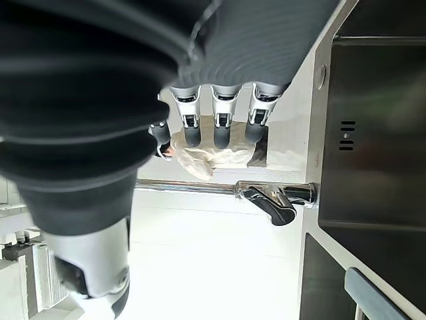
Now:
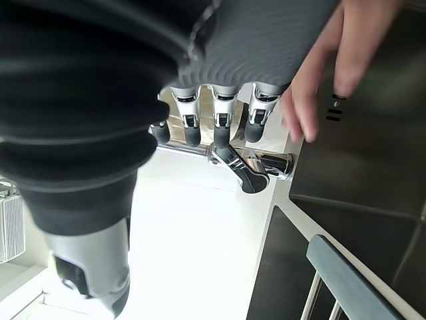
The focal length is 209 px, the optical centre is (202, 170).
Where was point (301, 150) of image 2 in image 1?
[321, 177]
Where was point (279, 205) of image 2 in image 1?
[310, 232]
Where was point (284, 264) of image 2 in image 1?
[326, 291]
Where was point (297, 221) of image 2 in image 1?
[329, 248]
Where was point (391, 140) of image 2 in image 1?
[407, 160]
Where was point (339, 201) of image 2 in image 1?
[369, 223]
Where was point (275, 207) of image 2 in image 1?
[307, 233]
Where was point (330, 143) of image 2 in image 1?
[348, 169]
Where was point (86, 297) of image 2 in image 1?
on the gripper
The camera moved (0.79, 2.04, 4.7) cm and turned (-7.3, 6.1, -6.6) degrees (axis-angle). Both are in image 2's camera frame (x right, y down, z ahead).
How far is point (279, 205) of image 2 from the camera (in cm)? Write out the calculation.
Same point in image 1: (310, 232)
Lens distortion: small
Corrected for the turn = (310, 232) rotated by (7.3, -6.1, 6.6) degrees = (275, 212)
Parallax in y = 212 - 205 = 7 px, too small to triangulate
Estimated depth ≈ 36.2 cm
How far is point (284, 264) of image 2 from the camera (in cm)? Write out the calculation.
Same point in image 1: (326, 291)
Lens distortion: small
Corrected for the turn = (326, 291) rotated by (7.3, -6.1, 6.6) degrees = (280, 263)
Parallax in x = 280 - 284 = -4 px, too small to triangulate
Estimated depth ≈ 41.6 cm
